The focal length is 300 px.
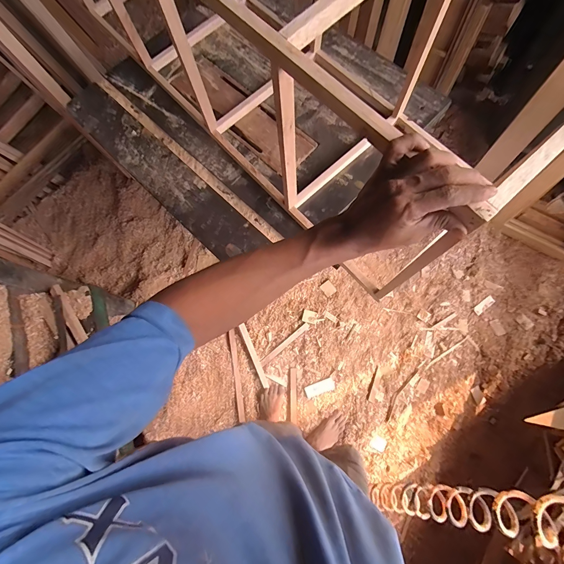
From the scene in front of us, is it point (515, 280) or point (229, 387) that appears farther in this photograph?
point (515, 280)

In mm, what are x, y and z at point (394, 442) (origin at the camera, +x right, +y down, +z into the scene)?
(455, 650, 1217)

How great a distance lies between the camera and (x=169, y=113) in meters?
0.82

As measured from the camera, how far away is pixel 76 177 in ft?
5.03

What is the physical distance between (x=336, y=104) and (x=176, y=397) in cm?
118.5

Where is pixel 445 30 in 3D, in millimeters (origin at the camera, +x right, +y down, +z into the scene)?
(666, -1027, 1228)

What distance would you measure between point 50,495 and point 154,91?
0.95 meters

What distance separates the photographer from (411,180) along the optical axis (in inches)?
11.09

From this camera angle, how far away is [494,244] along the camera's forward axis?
4.929 ft

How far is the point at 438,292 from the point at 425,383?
0.41 metres

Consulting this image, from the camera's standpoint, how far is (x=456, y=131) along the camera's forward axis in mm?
1619

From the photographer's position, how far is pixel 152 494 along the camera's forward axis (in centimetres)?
24.3

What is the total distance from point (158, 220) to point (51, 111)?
0.89 m

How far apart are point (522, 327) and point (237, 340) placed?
130.3 cm

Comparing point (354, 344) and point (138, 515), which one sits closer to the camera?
point (138, 515)

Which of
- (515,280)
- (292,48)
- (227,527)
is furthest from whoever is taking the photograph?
(515,280)

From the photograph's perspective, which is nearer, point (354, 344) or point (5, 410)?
point (5, 410)

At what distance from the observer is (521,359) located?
53.10 inches

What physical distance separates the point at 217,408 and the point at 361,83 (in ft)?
4.04

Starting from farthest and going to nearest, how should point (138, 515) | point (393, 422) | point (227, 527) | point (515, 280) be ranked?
point (515, 280)
point (393, 422)
point (227, 527)
point (138, 515)

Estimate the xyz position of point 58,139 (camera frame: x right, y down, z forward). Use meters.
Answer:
(-1.076, -0.687, 1.447)

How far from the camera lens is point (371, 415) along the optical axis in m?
1.24

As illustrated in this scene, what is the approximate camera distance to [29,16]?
4.114 feet
